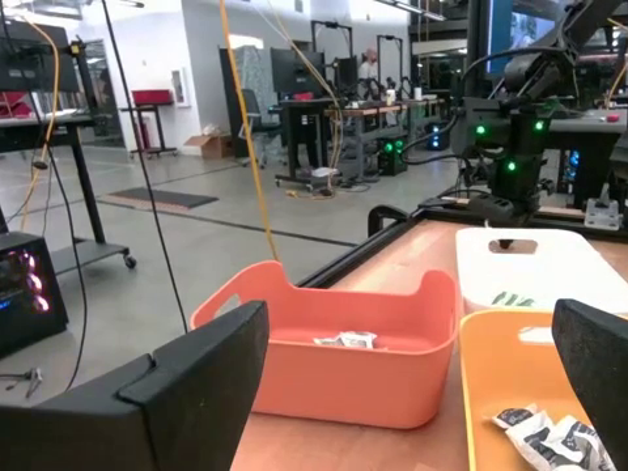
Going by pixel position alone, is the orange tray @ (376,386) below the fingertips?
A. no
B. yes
B
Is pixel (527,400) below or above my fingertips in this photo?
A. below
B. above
A
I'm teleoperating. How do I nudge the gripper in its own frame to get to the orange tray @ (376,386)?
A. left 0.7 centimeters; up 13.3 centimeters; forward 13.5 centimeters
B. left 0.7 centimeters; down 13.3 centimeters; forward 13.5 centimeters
B
